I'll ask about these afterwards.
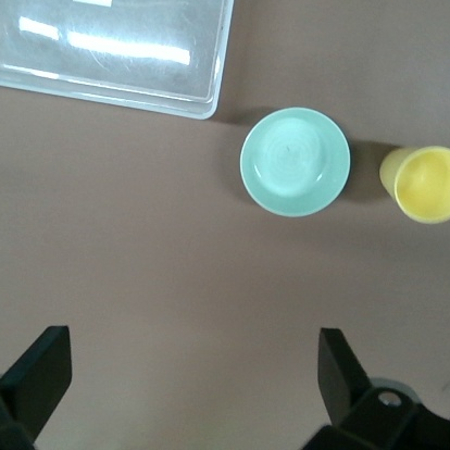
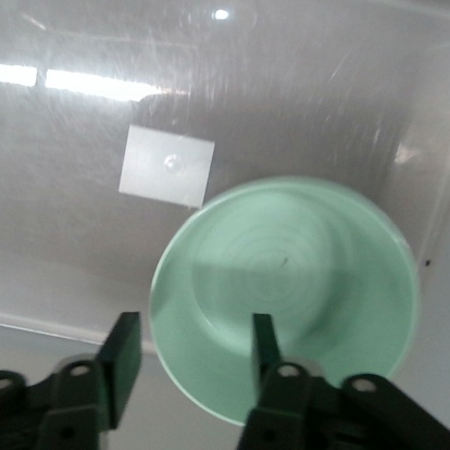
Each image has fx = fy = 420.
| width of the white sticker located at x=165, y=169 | 46 millimetres |
